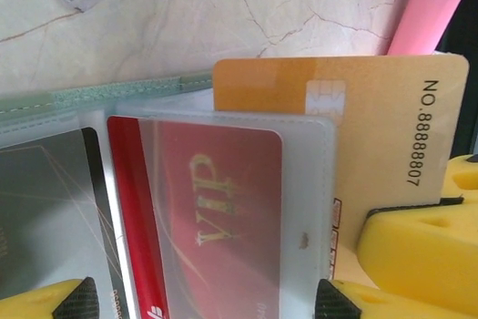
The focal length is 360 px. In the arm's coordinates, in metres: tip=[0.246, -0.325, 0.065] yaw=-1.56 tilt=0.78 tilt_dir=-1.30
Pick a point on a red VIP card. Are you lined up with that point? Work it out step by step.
Red VIP card: pixel (214, 176)
Spot straight below the gripper: (138, 254)
Offset right in the picture ~ 0.008 m
Offset up in the picture ~ 0.031 m
Picture right, in the arm's axes = (cos(yaw), sin(yaw)) = (cos(-1.56), sin(-1.56)) = (0.011, -1.000)
Picture up, in the arm's axes = (-sin(yaw), cos(yaw)) = (1.000, 0.011)
Move = offset right * picture right + offset up * picture up = 0.008 * (0.011, -1.000) + 0.031 * (1.000, 0.011) = (0.031, -0.008) m
New position = tip + move = (0.246, -0.325) + (0.031, -0.008) = (0.277, -0.333) m
Length of the move = sqrt(0.031**2 + (-0.008)**2) = 0.032 m
Lined up (within 0.02 m)? 0.032 >= 0.02, so no
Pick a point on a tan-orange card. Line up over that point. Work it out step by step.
Tan-orange card: pixel (392, 107)
Spot straight below the gripper: (138, 254)
Offset right in the picture ~ 0.029 m
Offset up in the picture ~ 0.050 m
Picture right, in the arm's axes = (cos(yaw), sin(yaw)) = (cos(-1.56), sin(-1.56)) = (0.011, -1.000)
Picture up, in the arm's axes = (-sin(yaw), cos(yaw)) = (1.000, 0.011)
Move = offset right * picture right + offset up * picture up = 0.029 * (0.011, -1.000) + 0.050 * (1.000, 0.011) = (0.050, -0.028) m
New position = tip + move = (0.246, -0.325) + (0.050, -0.028) = (0.296, -0.353) m
Length of the move = sqrt(0.050**2 + (-0.028)**2) = 0.057 m
Lined up to begin with (within 0.02 m)? 0.057 >= 0.02, so no
